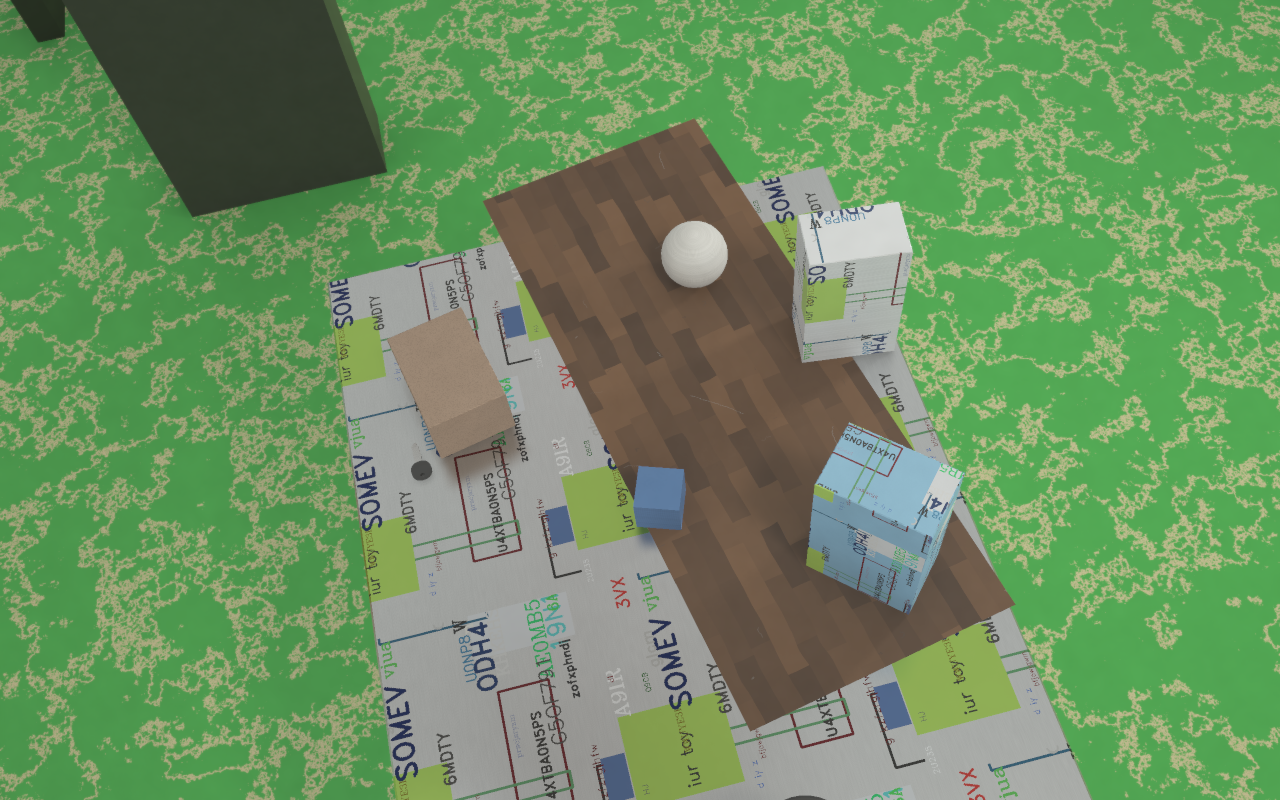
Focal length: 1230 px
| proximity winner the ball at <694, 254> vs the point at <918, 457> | the point at <918, 457> |
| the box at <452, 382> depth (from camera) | 1148 millimetres |
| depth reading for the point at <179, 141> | 2249 millimetres |
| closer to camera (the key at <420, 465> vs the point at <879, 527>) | the point at <879, 527> |
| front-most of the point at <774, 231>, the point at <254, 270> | the point at <774, 231> |
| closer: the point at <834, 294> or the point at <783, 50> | the point at <834, 294> |
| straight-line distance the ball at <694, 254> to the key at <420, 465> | 333 millimetres |
